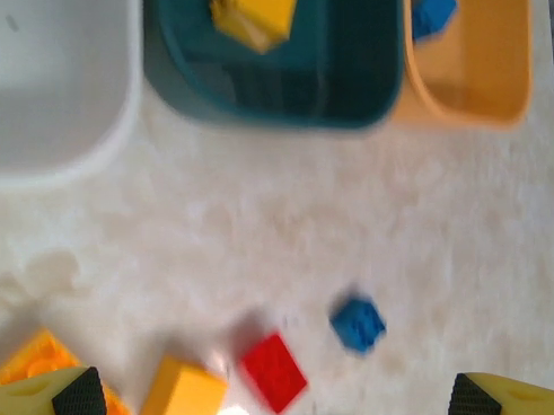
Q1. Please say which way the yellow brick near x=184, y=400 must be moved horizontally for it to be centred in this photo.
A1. right

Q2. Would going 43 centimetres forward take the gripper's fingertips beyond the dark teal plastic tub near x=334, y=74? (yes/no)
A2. yes

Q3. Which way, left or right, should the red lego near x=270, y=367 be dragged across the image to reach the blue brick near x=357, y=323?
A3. right

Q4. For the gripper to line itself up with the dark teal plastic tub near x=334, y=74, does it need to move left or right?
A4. right

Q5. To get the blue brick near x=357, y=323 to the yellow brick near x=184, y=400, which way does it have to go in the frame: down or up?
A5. down

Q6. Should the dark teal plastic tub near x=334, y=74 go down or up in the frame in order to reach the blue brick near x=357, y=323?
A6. down

